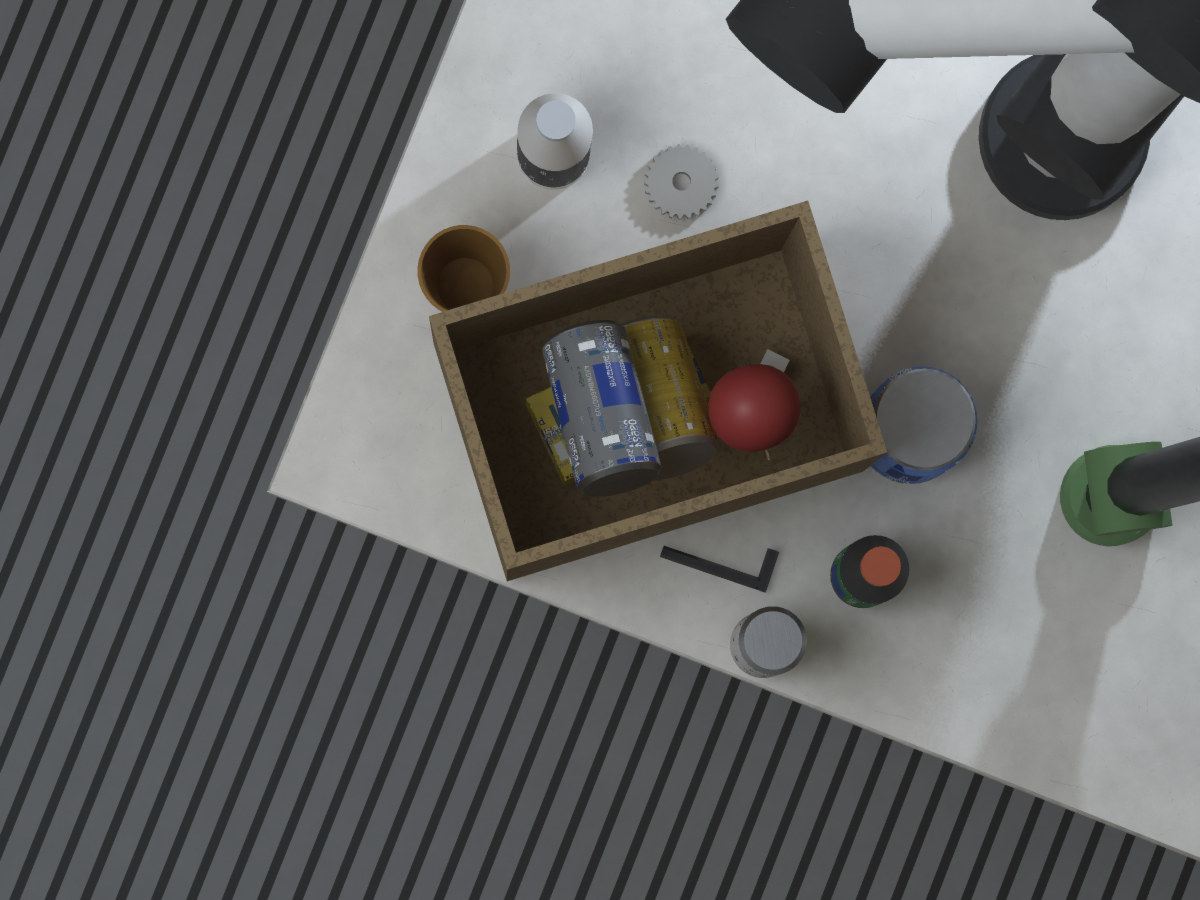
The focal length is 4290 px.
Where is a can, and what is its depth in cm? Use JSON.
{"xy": [601, 408], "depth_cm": 323.4}
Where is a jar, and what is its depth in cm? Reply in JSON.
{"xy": [923, 424], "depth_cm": 332.8}
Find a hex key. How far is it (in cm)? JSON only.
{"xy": [724, 570], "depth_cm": 343.3}
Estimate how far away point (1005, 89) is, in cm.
343.9
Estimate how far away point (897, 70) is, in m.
3.474
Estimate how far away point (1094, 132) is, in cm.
318.7
